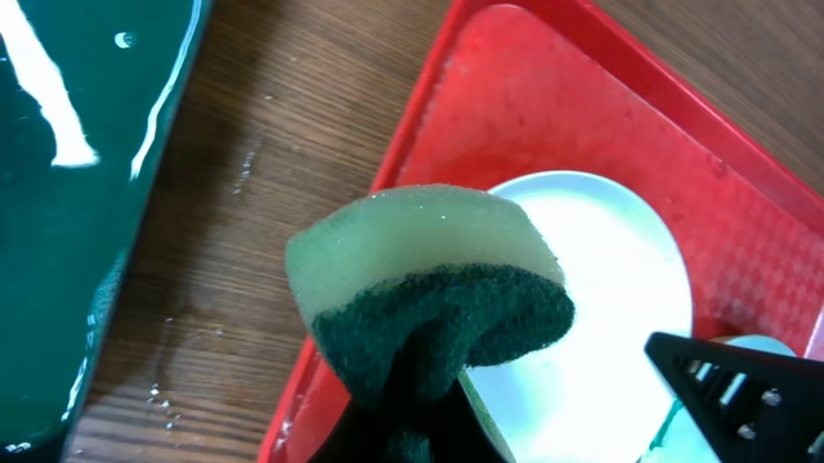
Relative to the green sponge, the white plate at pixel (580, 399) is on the right in the image.
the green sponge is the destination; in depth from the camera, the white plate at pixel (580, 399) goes closer
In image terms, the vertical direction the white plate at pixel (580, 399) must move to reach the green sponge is up.
